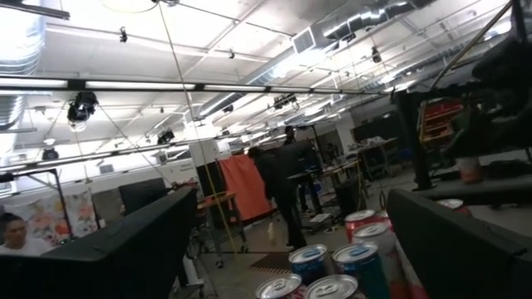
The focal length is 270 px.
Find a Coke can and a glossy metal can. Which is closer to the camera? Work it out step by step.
Coke can: at (362, 217), depth ≈ 47.6 cm
Glossy metal can: at (311, 262), depth ≈ 32.5 cm
Depths: 32.5 < 47.6
Closer to the camera: glossy metal can
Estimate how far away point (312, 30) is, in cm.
364.5
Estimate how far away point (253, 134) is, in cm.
540.2
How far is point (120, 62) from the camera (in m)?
3.27
